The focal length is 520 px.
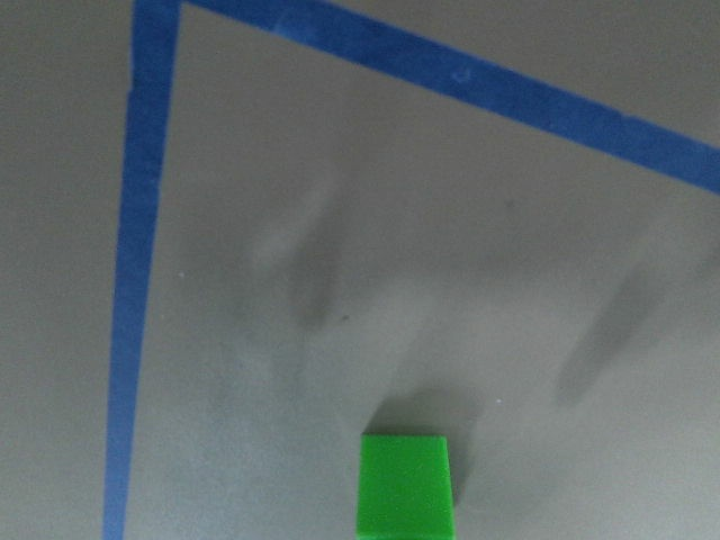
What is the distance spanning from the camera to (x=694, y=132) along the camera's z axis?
0.404 ft

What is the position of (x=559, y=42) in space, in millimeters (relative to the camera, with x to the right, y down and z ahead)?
(43, -49, 113)

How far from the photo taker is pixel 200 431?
20.0cm

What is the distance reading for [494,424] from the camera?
18.9cm

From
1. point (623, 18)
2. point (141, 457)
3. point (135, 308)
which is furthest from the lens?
point (141, 457)

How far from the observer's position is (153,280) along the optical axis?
0.16m

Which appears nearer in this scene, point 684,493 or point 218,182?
point 218,182

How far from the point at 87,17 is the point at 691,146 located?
14.3 centimetres

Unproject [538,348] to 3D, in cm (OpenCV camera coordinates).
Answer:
(5.6, 2.5, 16.6)

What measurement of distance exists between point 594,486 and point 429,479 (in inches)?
3.25

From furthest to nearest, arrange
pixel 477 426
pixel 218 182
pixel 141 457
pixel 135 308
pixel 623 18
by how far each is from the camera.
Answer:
pixel 141 457 > pixel 477 426 > pixel 135 308 > pixel 218 182 > pixel 623 18

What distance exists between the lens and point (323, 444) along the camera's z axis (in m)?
0.20

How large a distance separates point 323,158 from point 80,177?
0.07m

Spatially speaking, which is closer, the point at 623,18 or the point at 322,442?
the point at 623,18

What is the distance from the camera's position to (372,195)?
0.451 ft

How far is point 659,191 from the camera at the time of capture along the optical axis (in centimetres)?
13.3

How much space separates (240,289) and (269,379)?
4.0cm

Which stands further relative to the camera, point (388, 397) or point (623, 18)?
point (388, 397)

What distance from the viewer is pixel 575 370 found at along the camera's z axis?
0.562 ft

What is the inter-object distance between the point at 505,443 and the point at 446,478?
3.4cm

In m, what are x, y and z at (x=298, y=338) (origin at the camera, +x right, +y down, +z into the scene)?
(-0.020, 0.023, 0.169)

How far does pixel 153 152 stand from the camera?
0.13 meters

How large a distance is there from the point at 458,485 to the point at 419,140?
0.15m
